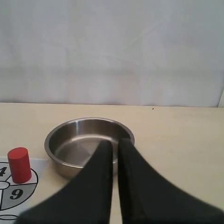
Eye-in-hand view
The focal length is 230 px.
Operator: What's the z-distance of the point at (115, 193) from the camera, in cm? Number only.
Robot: 40.1
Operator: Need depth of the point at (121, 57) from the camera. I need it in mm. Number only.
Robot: 640
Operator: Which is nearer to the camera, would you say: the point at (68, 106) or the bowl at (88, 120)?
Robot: bowl at (88, 120)
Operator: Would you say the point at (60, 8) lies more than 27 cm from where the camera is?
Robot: yes
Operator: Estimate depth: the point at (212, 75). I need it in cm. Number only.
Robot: 65.7
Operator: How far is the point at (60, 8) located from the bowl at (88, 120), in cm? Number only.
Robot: 29.8
